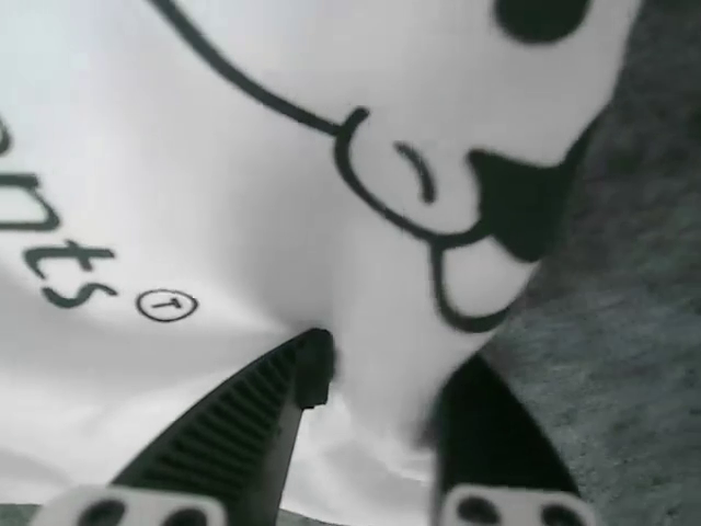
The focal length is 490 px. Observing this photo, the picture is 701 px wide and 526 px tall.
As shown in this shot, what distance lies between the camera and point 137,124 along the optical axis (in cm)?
8.8

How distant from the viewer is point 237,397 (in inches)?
3.86

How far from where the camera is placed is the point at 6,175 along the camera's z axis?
0.092m

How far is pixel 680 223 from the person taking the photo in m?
0.102

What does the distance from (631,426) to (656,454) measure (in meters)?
0.019

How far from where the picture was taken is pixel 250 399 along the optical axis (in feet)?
0.324

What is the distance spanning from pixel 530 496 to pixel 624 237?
0.190 feet

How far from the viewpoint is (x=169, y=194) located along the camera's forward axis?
0.311 feet

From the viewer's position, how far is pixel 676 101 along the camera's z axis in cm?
8.9

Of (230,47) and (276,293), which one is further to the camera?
(276,293)

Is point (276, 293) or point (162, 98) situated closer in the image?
point (162, 98)

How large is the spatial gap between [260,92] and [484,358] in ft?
0.264

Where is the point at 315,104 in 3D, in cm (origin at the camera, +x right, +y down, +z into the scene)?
(-0.8, -2.8, 8.6)

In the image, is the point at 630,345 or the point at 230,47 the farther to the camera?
the point at 630,345

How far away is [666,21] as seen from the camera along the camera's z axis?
82 mm

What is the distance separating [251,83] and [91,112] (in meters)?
0.029

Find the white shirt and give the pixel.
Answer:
(274, 163)

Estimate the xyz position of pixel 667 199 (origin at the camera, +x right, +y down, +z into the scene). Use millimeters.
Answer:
(61, -13, 99)
